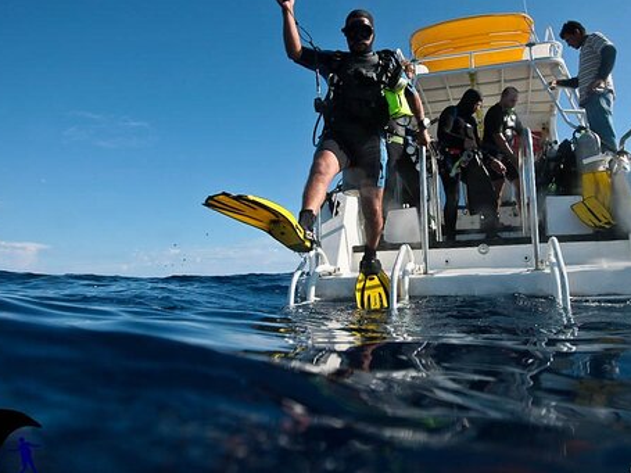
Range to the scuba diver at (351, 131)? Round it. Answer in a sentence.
Measured from the camera, the scuba diver at (351, 131) is 370 cm away.

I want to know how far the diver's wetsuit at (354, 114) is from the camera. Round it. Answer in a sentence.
The camera is separated from the diver's wetsuit at (354, 114) by 370 cm.

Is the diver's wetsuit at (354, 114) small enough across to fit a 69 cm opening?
yes

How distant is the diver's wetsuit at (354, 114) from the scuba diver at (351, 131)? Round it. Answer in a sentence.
As the crow flies, the scuba diver at (351, 131) to the diver's wetsuit at (354, 114) is 11 cm.

